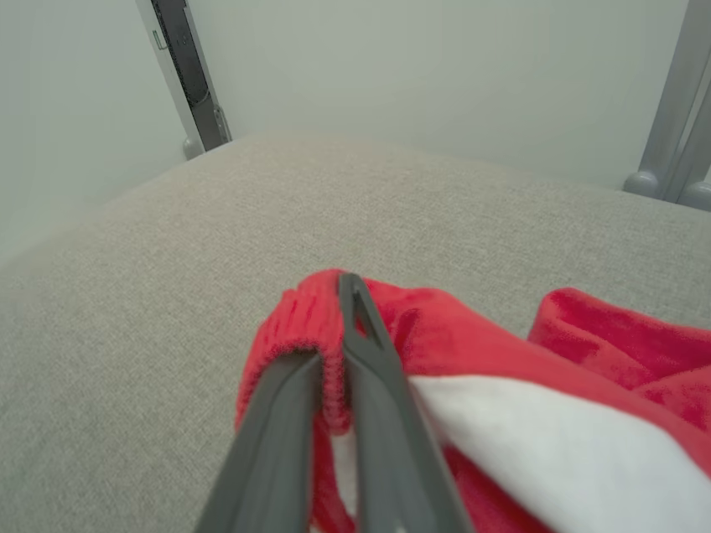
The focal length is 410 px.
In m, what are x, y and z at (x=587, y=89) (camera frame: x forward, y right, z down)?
(0.567, 0.308, -0.237)

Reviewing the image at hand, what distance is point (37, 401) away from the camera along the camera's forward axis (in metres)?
0.242

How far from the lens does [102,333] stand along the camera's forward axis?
0.896ft

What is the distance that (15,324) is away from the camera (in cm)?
29.7

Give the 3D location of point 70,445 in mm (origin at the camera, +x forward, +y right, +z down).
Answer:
(216, -158, 100)

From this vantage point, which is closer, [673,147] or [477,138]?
[673,147]

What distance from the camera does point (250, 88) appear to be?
3.130 feet

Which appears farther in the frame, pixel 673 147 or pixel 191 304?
pixel 673 147

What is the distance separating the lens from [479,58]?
2.042ft

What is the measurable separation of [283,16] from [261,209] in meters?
0.608

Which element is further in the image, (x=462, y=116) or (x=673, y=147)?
(x=462, y=116)

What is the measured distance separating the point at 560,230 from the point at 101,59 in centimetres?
80.1

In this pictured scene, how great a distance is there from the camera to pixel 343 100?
2.671 feet

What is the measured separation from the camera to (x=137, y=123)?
30.92 inches

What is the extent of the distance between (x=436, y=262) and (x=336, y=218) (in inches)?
3.73

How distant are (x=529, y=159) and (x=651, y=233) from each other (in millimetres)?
412

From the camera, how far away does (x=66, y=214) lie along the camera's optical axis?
29.17 inches

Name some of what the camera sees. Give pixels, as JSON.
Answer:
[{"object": "red fabric", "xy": [319, 323]}]
